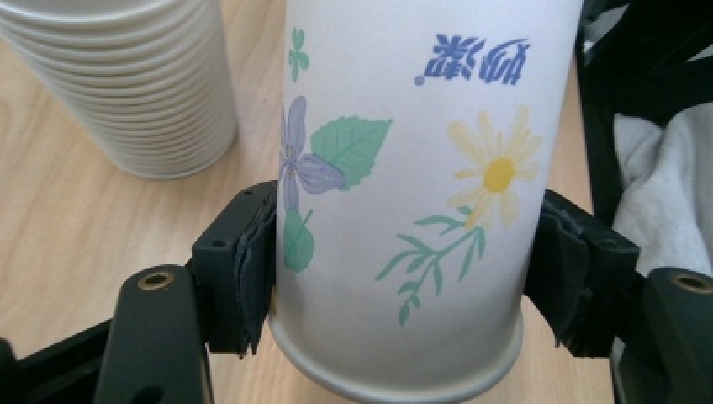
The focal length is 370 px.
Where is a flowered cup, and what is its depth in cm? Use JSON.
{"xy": [424, 79], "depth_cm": 5.8}
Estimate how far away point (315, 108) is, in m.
0.07
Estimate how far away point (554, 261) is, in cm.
8.3
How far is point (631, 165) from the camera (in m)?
0.27
